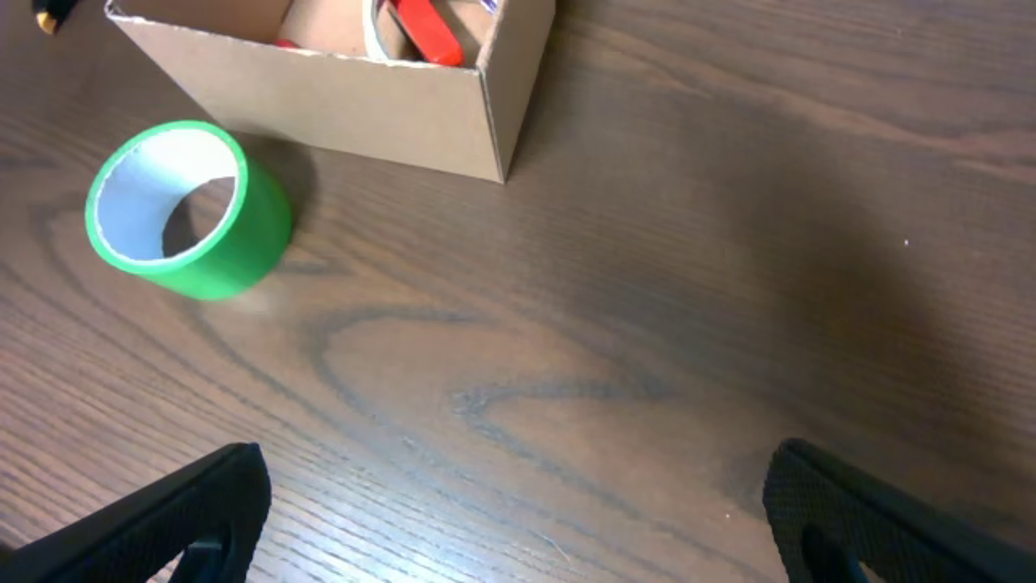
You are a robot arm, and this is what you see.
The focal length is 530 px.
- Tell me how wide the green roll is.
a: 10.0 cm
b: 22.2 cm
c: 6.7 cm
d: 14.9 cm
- a: 10.0 cm
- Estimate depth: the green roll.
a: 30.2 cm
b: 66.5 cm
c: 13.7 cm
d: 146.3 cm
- a: 30.2 cm
